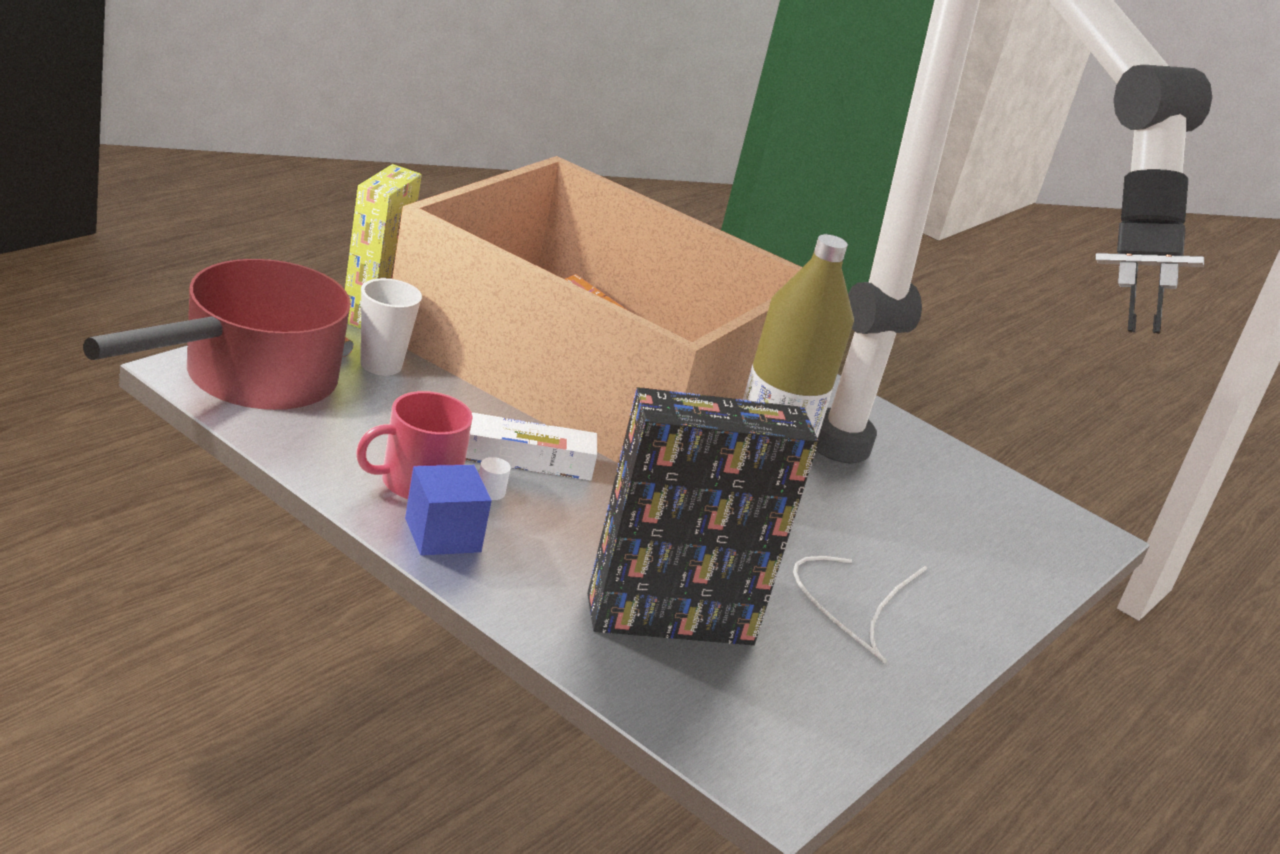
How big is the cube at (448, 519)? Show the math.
Real size ≈ 8.6 cm
Endpoints: (448, 465), (448, 553)
Size in the image = 553 - 465 = 88 px
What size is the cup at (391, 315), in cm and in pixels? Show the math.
Real size ≈ 10.9 cm
Endpoints: (391, 279), (391, 374)
Size in the image = 374 - 279 = 95 px
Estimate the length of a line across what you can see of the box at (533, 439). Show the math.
Real size ≈ 5.2 cm
Endpoints: (528, 470), (536, 423)
Size in the image = √((536 - 528)² + (470 - 423)²) = 48 px
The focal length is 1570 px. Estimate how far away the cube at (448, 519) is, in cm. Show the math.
Distance from the camera = focal length × real size / size in the image = 1570 × 8.6 / 88 = 153.4 cm
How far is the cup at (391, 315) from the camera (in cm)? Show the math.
Distance from the camera = focal length × real size / size in the image = 1570 × 10.9 / 95 = 180.1 cm
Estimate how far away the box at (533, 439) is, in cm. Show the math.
Distance from the camera = focal length × real size / size in the image = 1570 × 5.2 / 48 = 170.1 cm
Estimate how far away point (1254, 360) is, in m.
2.674
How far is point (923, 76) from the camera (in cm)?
165.2
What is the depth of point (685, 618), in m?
1.469
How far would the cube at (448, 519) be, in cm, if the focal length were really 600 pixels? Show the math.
Distance from the camera = focal length × real size / size in the image = 600 × 8.6 / 88 = 58.6 cm
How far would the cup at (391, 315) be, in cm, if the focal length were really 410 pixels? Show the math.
Distance from the camera = focal length × real size / size in the image = 410 × 10.9 / 95 = 47.0 cm
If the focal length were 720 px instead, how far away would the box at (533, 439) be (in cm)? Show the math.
Distance from the camera = focal length × real size / size in the image = 720 × 5.2 / 48 = 78.0 cm
